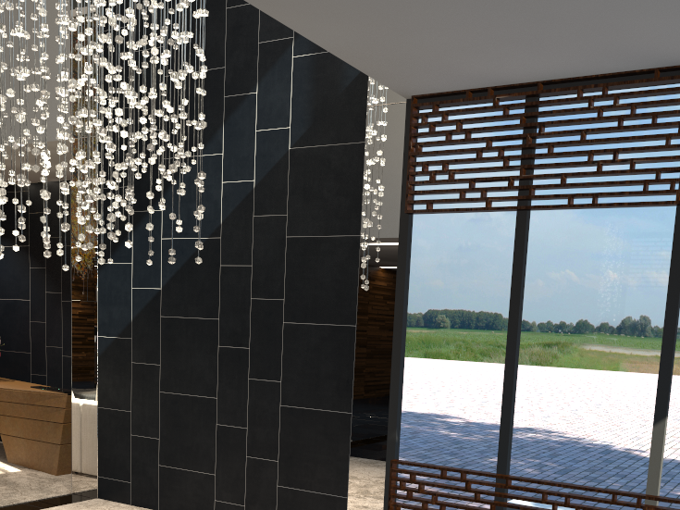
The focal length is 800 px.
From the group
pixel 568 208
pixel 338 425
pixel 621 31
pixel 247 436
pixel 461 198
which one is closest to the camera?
pixel 621 31

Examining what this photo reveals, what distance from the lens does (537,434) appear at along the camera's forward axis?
442 centimetres

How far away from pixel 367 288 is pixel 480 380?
0.95 m

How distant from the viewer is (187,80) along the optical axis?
6013 mm

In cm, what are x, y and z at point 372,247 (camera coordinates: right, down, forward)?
(20, -4, 510)

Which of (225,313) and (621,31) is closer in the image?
(621,31)

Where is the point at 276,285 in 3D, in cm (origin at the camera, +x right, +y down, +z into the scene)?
(-43, 21, 546)

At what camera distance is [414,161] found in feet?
16.4

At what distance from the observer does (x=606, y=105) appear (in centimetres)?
446

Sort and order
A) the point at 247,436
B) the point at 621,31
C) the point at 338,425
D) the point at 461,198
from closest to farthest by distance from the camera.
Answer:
the point at 621,31 < the point at 461,198 < the point at 338,425 < the point at 247,436

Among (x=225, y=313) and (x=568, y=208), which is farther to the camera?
(x=225, y=313)

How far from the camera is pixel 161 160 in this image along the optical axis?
6.09 metres

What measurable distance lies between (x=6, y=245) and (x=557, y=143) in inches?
258

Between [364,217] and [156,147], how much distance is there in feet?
6.01

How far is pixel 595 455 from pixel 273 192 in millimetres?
2691

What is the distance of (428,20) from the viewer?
12.6 ft

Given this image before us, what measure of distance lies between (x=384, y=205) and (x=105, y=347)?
2596 mm

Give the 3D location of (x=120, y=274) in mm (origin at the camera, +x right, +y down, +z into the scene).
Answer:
(-1664, 154, 6221)

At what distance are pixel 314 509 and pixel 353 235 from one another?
5.92 ft

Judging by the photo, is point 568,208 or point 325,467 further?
point 325,467

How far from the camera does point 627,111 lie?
14.4ft

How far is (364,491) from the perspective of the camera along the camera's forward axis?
495 centimetres

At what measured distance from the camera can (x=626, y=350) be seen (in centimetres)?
423
